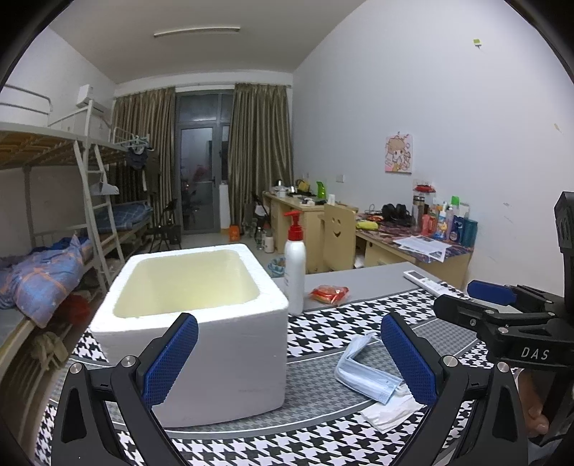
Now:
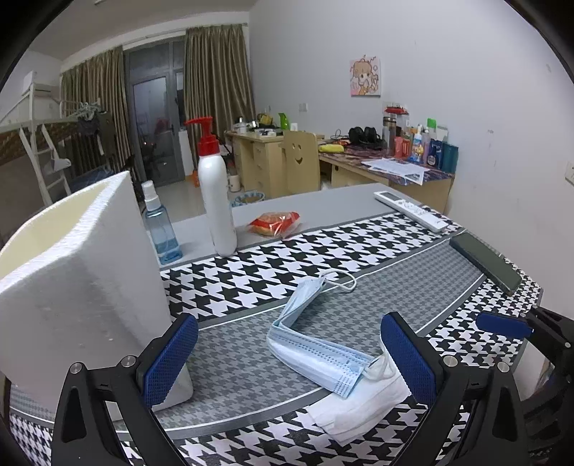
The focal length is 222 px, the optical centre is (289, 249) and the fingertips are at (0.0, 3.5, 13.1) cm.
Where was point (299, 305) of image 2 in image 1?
[354, 351]
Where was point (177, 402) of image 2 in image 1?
[270, 409]
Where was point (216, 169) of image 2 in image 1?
[302, 252]
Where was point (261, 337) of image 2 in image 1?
[328, 371]
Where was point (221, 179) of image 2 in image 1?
[304, 260]
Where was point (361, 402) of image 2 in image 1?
[394, 407]
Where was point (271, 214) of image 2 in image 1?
[327, 287]
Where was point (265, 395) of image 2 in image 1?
[333, 405]
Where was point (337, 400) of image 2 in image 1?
[380, 406]
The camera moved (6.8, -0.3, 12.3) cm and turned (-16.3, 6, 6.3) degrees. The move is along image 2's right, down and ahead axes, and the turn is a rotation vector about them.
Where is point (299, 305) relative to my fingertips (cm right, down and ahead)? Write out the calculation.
Same point in image 1: (354, 351)
Lens distortion: too large to triangulate
Depth ≈ 20.0 cm
Right of the camera ≈ 0.9 cm
Down from the camera ≈ 5.2 cm
Offset = (right, down, depth) - fingertips = (0.9, 5.2, 20.0) - (0.0, 3.5, 13.1) = (0.9, 1.7, 6.9) cm
Is that point where the fingertips would close? no
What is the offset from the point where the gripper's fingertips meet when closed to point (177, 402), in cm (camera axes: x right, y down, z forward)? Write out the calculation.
Same point in image 1: (270, 409)
Lens distortion: too large to triangulate
Depth ≈ 13.8 cm
Right of the camera ≈ -9.6 cm
Down from the camera ≈ 13.1 cm
Offset = (right, down, depth) - fingertips = (-9.6, 13.1, 13.8) - (0.0, 3.5, 13.1) = (-9.6, 9.6, 0.7) cm
Is that point where the fingertips would close? no
